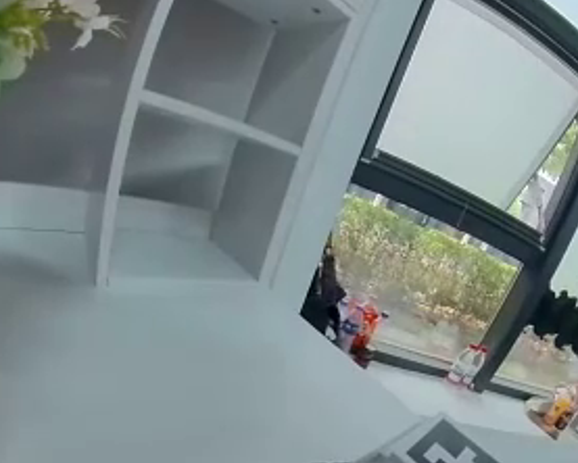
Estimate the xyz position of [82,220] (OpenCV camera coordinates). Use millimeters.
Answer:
(-389, -37, 561)

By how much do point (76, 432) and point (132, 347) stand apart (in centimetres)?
12.6

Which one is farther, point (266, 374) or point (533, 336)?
point (533, 336)

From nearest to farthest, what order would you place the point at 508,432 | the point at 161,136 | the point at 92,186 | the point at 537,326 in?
the point at 92,186
the point at 161,136
the point at 508,432
the point at 537,326

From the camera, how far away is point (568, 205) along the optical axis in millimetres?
1031

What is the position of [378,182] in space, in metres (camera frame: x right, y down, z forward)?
(0.298, -0.172, 1.058)

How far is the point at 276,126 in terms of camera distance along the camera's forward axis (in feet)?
1.968

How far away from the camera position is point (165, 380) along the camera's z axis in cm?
27.4

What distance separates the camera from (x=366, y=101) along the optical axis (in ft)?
2.534

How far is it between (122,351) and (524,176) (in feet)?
4.748

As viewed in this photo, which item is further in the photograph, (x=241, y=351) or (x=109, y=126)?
(x=109, y=126)

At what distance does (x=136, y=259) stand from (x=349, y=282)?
2.884ft

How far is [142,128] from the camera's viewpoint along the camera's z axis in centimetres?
71.7

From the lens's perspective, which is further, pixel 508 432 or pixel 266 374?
pixel 508 432

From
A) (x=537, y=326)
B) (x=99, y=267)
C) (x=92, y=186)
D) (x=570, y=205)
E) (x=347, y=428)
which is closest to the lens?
(x=347, y=428)

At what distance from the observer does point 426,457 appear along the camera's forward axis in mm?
142

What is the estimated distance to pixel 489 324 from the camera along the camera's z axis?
1237mm

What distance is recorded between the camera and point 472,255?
118.1 cm

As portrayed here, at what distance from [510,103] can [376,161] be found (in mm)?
626

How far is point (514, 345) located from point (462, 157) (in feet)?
3.071

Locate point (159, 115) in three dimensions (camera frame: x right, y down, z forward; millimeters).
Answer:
(-295, -273, 721)

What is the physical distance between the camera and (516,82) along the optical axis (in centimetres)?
105.3

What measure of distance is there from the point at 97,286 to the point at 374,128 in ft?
3.045
